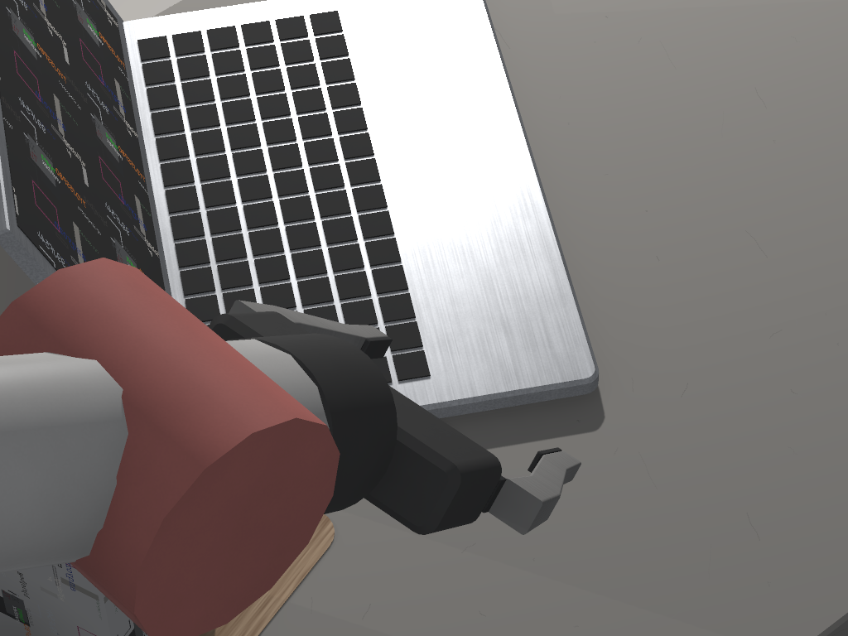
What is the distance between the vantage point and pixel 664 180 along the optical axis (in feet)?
4.67

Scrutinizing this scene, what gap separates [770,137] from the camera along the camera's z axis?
1441 millimetres

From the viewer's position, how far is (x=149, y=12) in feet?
9.32

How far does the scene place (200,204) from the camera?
1400 millimetres

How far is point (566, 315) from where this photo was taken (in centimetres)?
134.8

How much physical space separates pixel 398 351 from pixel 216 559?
0.49m

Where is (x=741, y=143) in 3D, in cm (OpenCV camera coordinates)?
(16.9, -9.3, 143.9)

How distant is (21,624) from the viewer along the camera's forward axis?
120.3 centimetres

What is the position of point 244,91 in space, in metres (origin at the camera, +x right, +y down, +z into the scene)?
(-0.096, -0.121, 1.451)

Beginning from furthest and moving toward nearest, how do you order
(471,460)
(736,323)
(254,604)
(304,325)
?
(736,323), (254,604), (304,325), (471,460)

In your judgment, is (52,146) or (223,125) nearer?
(52,146)

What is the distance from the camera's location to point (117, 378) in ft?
2.74

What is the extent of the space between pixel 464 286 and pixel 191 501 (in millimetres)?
556

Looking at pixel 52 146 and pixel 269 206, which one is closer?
pixel 52 146

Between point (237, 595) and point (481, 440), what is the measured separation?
45.3cm

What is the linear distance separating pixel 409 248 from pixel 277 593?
21.1cm

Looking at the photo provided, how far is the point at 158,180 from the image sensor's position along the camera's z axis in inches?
55.56
